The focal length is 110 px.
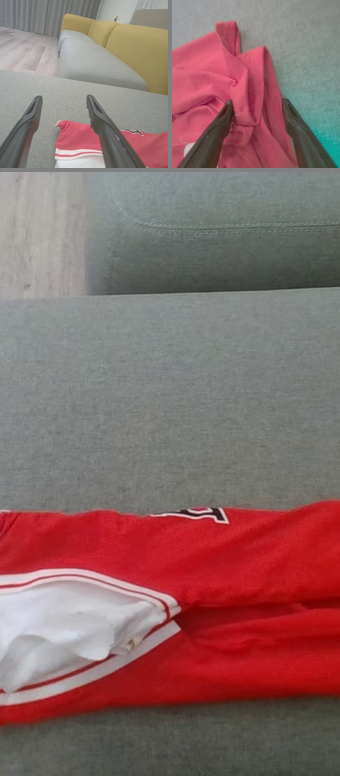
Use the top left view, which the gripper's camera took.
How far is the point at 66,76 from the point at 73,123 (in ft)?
1.688

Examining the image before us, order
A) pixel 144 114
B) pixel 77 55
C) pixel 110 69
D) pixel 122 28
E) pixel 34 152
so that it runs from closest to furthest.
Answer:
pixel 34 152
pixel 144 114
pixel 110 69
pixel 77 55
pixel 122 28

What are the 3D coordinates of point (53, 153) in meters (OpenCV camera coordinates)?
(-0.054, 0.126, 0.193)

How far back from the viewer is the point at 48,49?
83.88 inches

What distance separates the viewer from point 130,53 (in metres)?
1.153

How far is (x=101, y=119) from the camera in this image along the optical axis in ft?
0.261

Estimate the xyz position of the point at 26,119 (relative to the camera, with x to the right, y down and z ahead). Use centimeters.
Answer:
(-3.9, 2.5, 7.2)

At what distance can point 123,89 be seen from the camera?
1.755 feet

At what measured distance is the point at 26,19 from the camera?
10.331 ft

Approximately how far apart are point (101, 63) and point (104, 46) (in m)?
1.052

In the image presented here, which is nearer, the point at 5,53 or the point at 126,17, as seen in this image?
the point at 5,53

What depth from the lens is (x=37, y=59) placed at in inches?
61.48

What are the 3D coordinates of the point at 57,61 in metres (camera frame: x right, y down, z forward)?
(-0.405, -0.353, 1.718)

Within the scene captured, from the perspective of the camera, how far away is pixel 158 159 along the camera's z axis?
22.7 centimetres

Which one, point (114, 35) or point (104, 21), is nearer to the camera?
point (114, 35)

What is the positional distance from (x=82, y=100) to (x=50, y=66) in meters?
1.219

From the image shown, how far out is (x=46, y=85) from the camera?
37.8 cm

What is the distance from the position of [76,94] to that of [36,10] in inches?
146.78

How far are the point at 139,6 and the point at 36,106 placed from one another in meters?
2.148

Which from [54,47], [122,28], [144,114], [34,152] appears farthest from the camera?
[54,47]

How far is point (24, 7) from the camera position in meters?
3.013

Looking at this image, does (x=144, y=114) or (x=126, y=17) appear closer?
(x=144, y=114)

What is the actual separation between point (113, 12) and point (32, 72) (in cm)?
212.9
